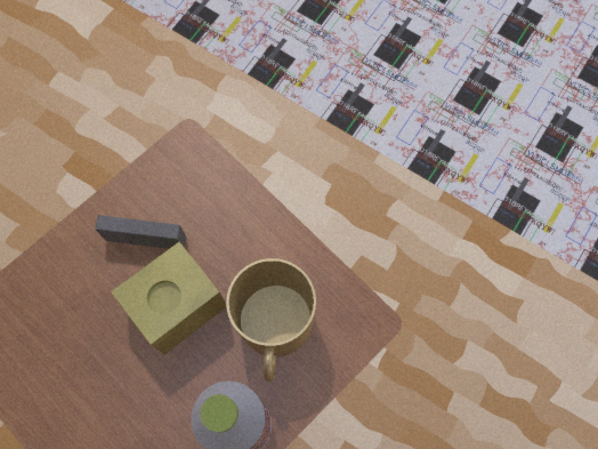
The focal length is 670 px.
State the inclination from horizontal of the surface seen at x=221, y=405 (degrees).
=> 0
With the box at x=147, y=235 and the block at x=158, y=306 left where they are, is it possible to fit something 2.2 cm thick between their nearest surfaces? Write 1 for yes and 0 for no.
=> 0
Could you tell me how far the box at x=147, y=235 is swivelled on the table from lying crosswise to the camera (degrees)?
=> 8
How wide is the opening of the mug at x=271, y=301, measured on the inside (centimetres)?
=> 8.7
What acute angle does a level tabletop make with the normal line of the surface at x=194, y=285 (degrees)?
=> 90
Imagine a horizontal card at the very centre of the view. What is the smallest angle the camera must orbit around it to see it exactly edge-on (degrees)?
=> 70
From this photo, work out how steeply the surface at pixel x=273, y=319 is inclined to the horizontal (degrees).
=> 0
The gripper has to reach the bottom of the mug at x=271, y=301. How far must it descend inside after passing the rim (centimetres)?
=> 9.2
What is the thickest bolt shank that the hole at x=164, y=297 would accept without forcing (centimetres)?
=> 3.6
